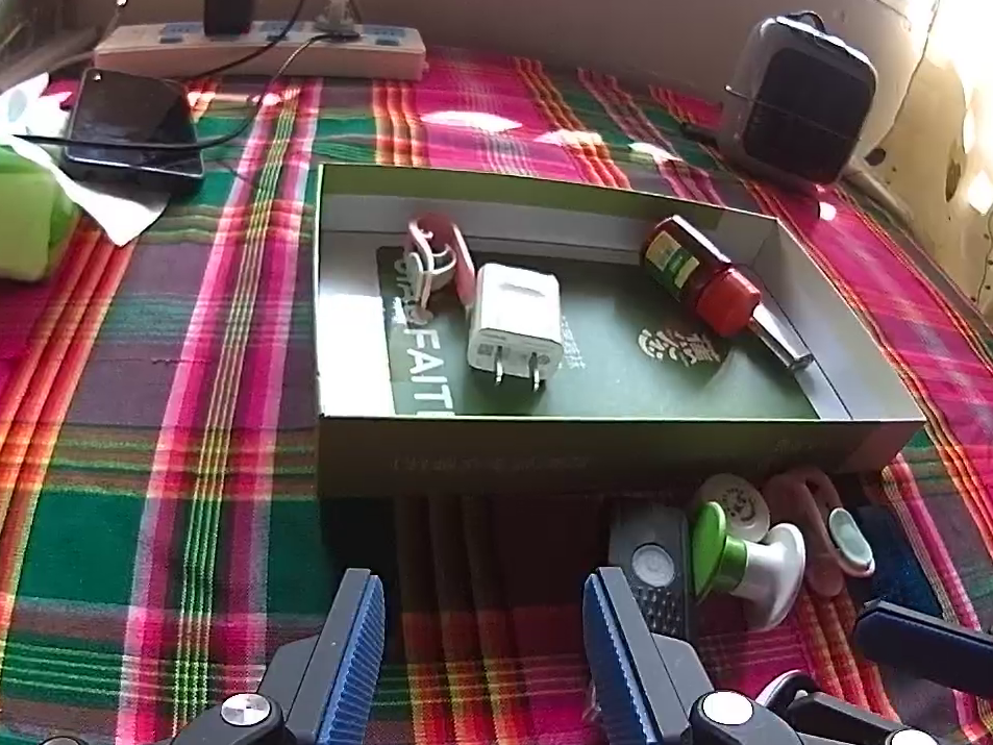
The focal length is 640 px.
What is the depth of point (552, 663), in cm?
16.7
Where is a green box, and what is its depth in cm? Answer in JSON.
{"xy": [650, 401], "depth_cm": 24.3}
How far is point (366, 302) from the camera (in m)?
0.247
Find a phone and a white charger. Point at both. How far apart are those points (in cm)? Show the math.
Phone: pixel (135, 109), depth ≈ 29.7 cm
White charger: pixel (512, 317), depth ≈ 22.7 cm
Gap in the image plane ≈ 25.0 cm
Depth gap = 29.7 − 22.7 = 7.0 cm
Total distance = √(gap in the image plane² + depth gap²) = √(25.0² + 7.0²) = 26.0 cm
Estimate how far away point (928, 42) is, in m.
0.486
